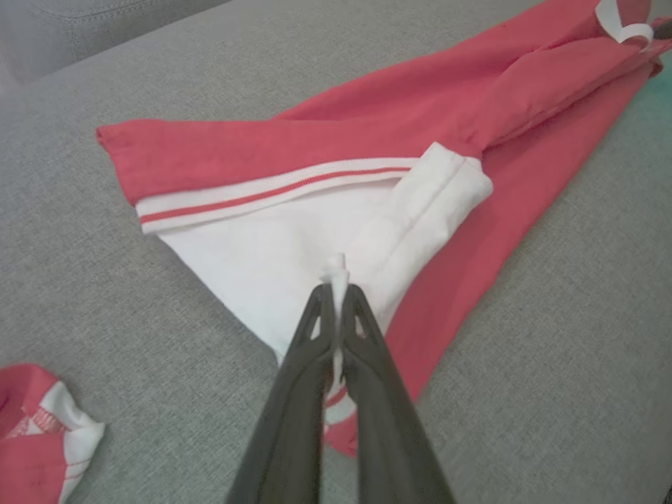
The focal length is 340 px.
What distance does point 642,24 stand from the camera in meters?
0.26

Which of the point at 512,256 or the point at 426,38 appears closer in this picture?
the point at 512,256

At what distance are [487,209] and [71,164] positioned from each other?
24.0cm

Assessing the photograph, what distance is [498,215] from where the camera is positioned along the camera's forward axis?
18.8 centimetres

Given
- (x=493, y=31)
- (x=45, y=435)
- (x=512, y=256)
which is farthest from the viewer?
(x=493, y=31)

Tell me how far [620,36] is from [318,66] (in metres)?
0.23

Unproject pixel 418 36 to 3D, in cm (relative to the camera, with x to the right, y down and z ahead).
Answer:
(6.6, -17.3, 27.8)

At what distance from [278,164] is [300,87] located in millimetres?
98

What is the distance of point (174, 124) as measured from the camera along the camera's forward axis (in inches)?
6.68

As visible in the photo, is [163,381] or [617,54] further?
[617,54]

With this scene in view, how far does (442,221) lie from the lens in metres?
0.15

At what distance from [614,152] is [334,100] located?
20.3 cm

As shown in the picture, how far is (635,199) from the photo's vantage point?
226mm

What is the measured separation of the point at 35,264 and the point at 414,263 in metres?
0.18

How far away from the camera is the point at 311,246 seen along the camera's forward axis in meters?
0.14

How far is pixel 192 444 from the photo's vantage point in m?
0.14

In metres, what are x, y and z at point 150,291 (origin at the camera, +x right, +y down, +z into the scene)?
(-0.089, 0.019, 0.162)

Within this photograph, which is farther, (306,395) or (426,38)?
(426,38)

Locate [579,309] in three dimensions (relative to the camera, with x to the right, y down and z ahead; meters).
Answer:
(0.133, 0.031, 0.183)

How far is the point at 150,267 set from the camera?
0.17m

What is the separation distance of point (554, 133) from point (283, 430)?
24.9cm

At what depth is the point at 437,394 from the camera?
6.06 inches

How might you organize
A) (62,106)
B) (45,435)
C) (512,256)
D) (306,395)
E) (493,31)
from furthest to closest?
(493,31) → (62,106) → (512,256) → (45,435) → (306,395)
